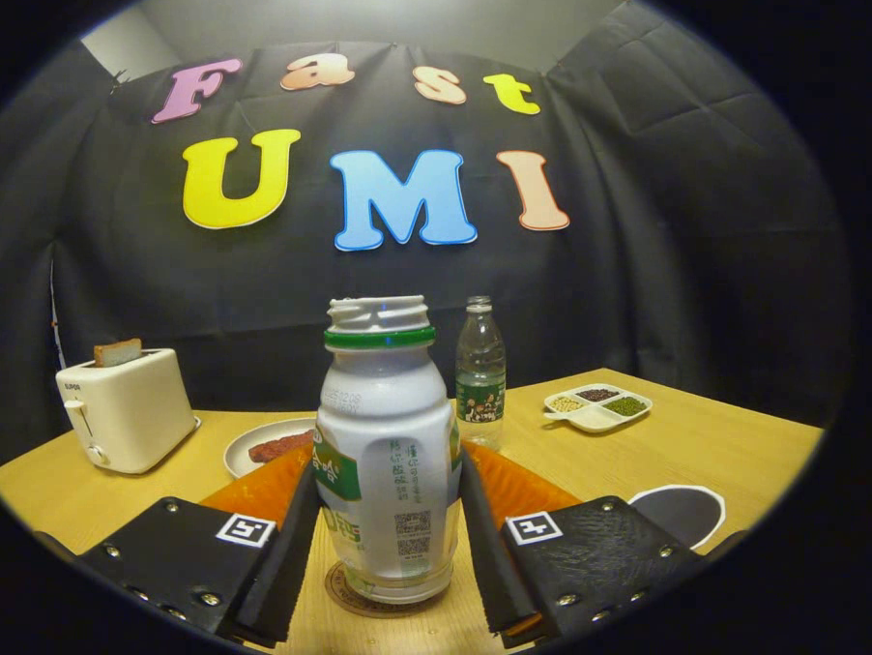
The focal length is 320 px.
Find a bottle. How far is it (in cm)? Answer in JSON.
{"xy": [479, 346], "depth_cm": 31.3}
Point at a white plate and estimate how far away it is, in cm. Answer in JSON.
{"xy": [273, 431], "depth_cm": 34.5}
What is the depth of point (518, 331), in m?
0.73
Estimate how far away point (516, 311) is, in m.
0.73
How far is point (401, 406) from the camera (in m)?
0.09
